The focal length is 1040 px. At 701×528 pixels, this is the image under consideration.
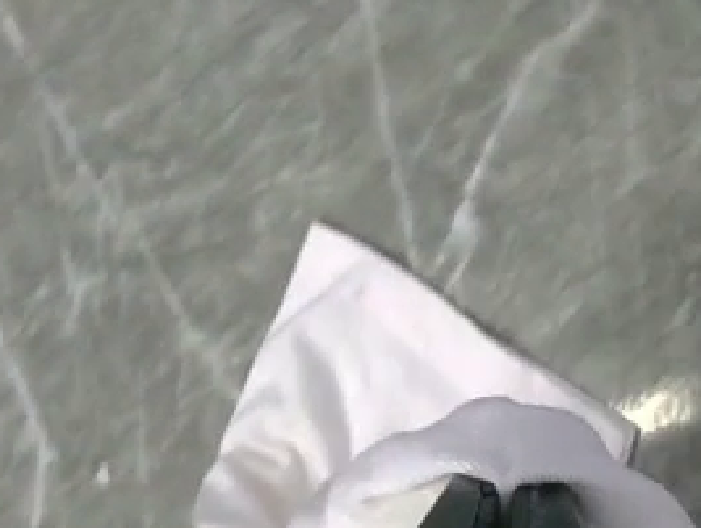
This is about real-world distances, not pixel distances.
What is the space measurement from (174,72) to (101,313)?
12.6 cm

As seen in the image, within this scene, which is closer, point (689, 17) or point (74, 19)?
point (689, 17)

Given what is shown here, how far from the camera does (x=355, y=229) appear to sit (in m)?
0.474

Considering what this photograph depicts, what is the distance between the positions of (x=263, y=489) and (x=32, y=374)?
157 millimetres

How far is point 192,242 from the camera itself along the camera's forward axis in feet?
1.716

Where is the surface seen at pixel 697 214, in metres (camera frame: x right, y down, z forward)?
(0.134, -0.020, 0.389)

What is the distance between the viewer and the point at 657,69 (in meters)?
0.404

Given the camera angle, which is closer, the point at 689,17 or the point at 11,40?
the point at 689,17

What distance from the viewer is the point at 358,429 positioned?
1.516 ft

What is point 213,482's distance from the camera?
19.76 inches

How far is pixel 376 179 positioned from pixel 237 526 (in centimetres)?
17.4

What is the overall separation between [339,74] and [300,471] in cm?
18.1

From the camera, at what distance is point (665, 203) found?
39.6cm

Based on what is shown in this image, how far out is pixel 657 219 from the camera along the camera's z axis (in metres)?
0.398

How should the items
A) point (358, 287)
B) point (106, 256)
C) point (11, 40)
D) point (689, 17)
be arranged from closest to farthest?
point (689, 17) < point (358, 287) < point (106, 256) < point (11, 40)

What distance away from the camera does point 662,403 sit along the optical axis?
389 millimetres

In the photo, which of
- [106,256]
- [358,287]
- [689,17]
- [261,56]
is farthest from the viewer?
[106,256]

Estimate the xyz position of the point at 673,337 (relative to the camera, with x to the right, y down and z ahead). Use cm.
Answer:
(12.6, 2.8, 38.9)

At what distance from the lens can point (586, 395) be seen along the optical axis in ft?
1.332

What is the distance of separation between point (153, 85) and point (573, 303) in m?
0.249

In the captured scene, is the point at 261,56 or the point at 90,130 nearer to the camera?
the point at 261,56

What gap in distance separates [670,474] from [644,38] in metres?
0.174

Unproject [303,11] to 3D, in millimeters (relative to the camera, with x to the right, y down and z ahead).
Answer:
(-20, -116, 500)
